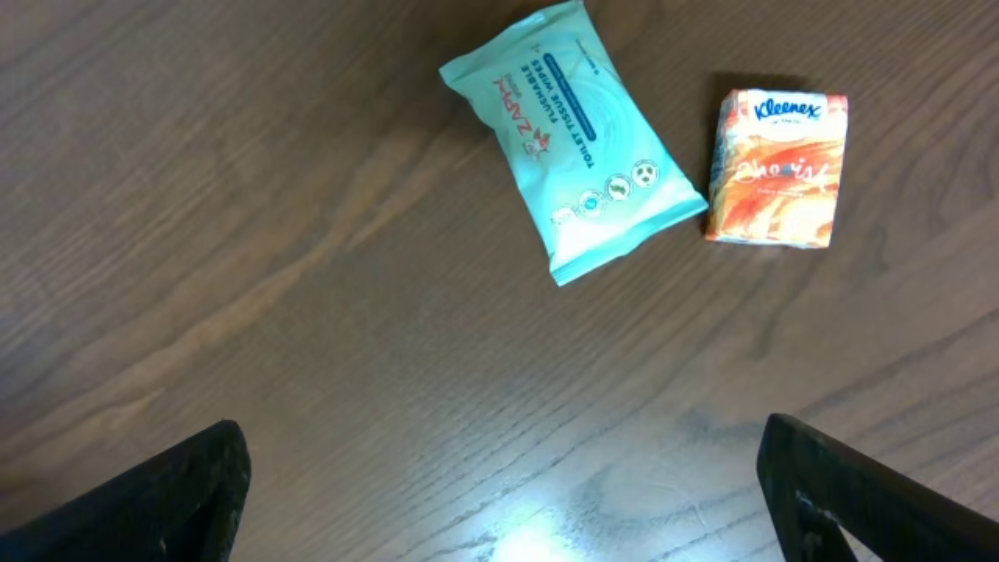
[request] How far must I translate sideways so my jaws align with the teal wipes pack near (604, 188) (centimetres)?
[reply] Just about 5.3 cm to the right.
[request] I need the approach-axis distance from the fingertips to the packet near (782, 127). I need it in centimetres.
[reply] The packet near (782, 127): 17.7 cm.
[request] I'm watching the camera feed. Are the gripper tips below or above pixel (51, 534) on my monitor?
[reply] The gripper tips appear above pixel (51, 534) in the picture.
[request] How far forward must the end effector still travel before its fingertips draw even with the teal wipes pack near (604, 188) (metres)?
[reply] 0.176 m or so.
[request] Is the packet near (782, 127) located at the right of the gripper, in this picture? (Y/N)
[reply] Y
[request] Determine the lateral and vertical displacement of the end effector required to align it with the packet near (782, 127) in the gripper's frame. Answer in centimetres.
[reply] The gripper should go 13.6 cm to the right and 3.7 cm up.
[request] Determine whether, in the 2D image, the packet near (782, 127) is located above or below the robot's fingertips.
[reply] In the 2D image, the packet near (782, 127) is above the robot's fingertips.
